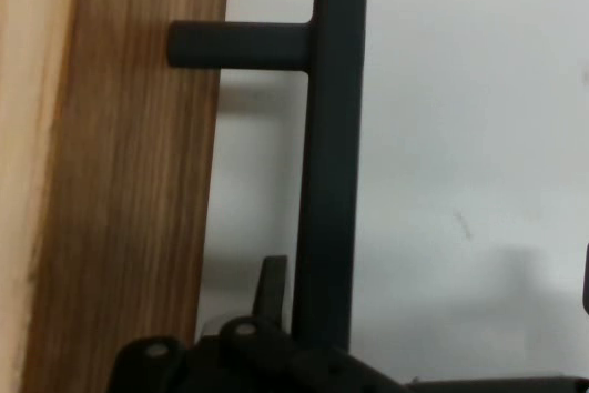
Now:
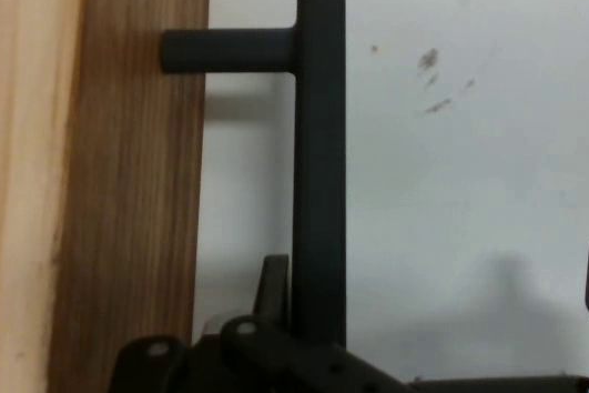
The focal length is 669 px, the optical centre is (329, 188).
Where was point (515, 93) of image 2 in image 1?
out of view
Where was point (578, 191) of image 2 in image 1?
out of view
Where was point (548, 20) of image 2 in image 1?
out of view
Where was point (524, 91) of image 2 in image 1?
out of view
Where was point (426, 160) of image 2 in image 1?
out of view
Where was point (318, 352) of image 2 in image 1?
on the gripper
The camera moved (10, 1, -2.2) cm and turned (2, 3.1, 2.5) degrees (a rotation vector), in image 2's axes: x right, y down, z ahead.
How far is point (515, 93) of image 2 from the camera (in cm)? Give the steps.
Match in image 1: out of view, so can't triangulate
Depth by eye: about 25.4 cm
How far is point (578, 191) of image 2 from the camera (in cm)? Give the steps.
Match in image 1: out of view, so can't triangulate
Depth by eye: about 24.3 cm
